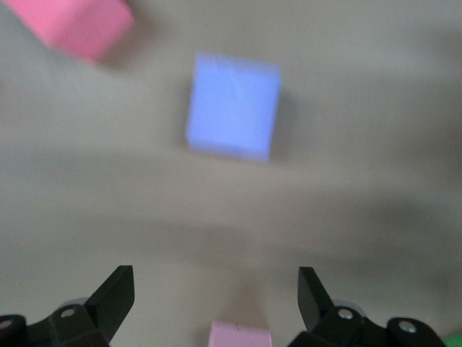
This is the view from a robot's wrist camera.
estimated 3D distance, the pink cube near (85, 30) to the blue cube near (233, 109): 0.134 metres.
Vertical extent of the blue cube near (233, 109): 0.061 metres.
